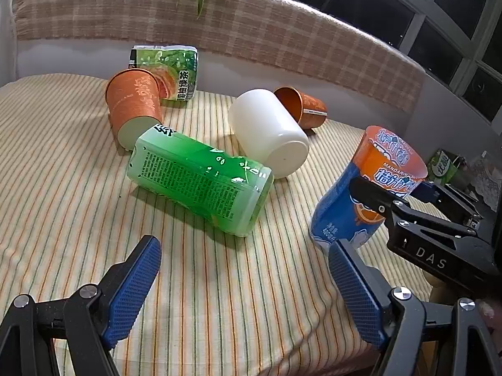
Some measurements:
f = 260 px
Can you tell me whether the small copper cup at 301,110 or the white cup at 268,137 is closer to the camera? -> The white cup.
How far should the jaws open to grab the white cup at 268,137? -> 6.9cm.
Check the length of the white cup at 268,137. -> 11.2cm.
Which object has the greater depth, the green tea bottle or the orange cup at 134,108? -> The green tea bottle.
Work out how far the orange cup at 134,108 is from the white cup at 268,137. -> 14.1cm.
